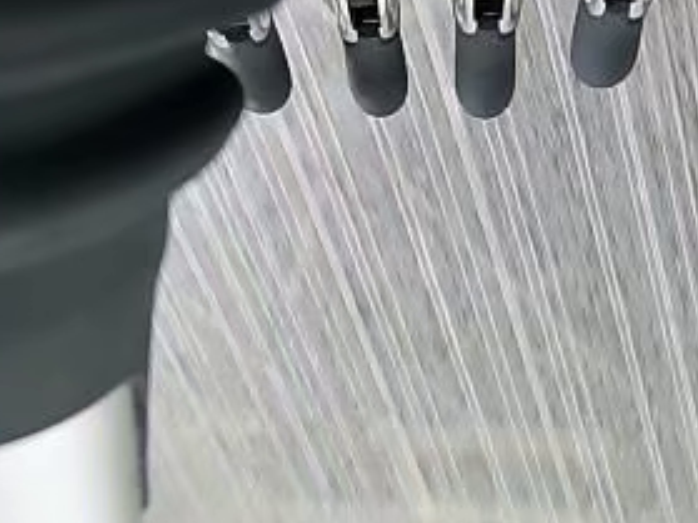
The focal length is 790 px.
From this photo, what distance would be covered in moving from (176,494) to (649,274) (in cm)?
99.2

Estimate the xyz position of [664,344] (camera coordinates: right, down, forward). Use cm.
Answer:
(31.5, 8.4, 76.8)

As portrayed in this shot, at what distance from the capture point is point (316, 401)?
111.4 cm

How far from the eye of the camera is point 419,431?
3.397 feet

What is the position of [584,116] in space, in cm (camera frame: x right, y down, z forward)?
(21.1, -13.0, 68.2)

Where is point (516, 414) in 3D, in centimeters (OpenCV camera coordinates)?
(19.7, 17.8, 92.7)

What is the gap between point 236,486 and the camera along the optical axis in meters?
1.337

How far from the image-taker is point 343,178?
2.842 ft

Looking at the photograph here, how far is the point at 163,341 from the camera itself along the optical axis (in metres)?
1.222

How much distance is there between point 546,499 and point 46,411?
38.93 inches

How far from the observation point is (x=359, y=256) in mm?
921

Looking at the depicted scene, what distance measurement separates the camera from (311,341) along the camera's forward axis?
3.437 feet

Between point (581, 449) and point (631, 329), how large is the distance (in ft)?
0.632

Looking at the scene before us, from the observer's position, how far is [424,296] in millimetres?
901

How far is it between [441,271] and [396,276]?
62mm

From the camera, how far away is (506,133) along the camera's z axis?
73.2cm

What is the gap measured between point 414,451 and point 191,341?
36.1 cm

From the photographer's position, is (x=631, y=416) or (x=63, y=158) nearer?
(x=63, y=158)

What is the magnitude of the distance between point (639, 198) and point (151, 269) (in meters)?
0.687
